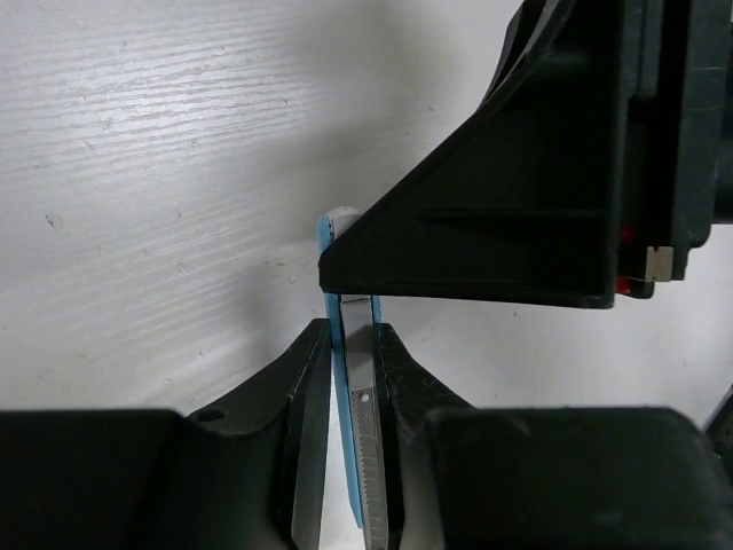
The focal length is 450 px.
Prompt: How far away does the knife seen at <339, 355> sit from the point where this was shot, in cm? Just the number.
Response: 14.6

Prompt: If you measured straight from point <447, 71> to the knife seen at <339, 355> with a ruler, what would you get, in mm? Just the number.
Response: 168

